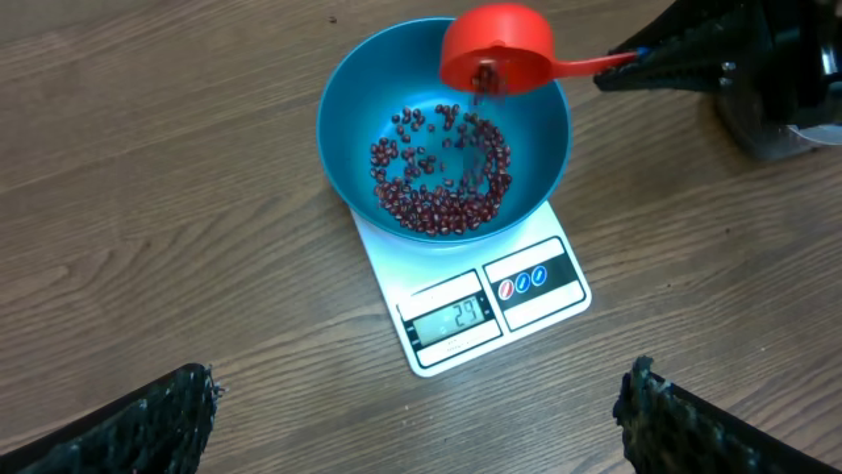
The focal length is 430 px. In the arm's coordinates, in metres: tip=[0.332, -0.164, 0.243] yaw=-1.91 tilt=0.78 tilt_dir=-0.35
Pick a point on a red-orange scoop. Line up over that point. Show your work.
Red-orange scoop: pixel (497, 49)
Spot straight below the gripper: (416, 382)
Gap right in the picture ≈ 0.038 m
Gap up in the picture ≈ 0.159 m
Picture right, in the arm's axes = (cos(yaw), sin(yaw)) = (cos(-1.91), sin(-1.91)) = (-0.333, -0.943)
Picture up, in the arm's axes = (-sin(yaw), cos(yaw)) = (0.943, -0.333)
Move = gap right × picture right + gap up × picture up = 0.038 × (-0.333, -0.943) + 0.159 × (0.943, -0.333) = (0.137, -0.089) m
New position = tip + move = (0.332, -0.164) + (0.137, -0.089) = (0.469, -0.253) m
Distance to move = √(0.137² + (-0.089)²) = 0.163 m
Lined up already (within 0.02 m)? 0.163 ≥ 0.02, so no
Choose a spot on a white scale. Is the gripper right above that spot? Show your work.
White scale: pixel (394, 285)
Spot straight below the gripper: (416, 382)
Gap right in the picture ≈ -0.019 m
Gap up in the picture ≈ 0.072 m
Picture right, in the arm's axes = (cos(yaw), sin(yaw)) = (cos(-1.91), sin(-1.91)) = (-0.333, -0.943)
Picture up, in the arm's axes = (-sin(yaw), cos(yaw)) = (0.943, -0.333)
Move = gap right × picture right + gap up × picture up = -0.019 × (-0.333, -0.943) + 0.072 × (0.943, -0.333) = (0.074, -0.006) m
New position = tip + move = (0.332, -0.164) + (0.074, -0.006) = (0.406, -0.170) m
Distance to move = √(0.074² + (-0.006)²) = 0.074 m
Lined up (within 0.02 m)? 0.074 ≥ 0.02, so no
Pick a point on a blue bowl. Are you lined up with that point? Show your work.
Blue bowl: pixel (350, 125)
Spot straight below the gripper: (416, 382)
Gap right in the picture ≈ -0.052 m
Gap up in the picture ≈ 0.180 m
Picture right, in the arm's axes = (cos(yaw), sin(yaw)) = (cos(-1.91), sin(-1.91)) = (-0.333, -0.943)
Picture up, in the arm's axes = (-sin(yaw), cos(yaw)) = (0.943, -0.333)
Move = gap right × picture right + gap up × picture up = -0.052 × (-0.333, -0.943) + 0.180 × (0.943, -0.333) = (0.187, -0.011) m
New position = tip + move = (0.332, -0.164) + (0.187, -0.011) = (0.519, -0.175) m
Distance to move = √(0.187² + (-0.011)²) = 0.187 m
Lined up (within 0.02 m)? 0.187 ≥ 0.02, so no
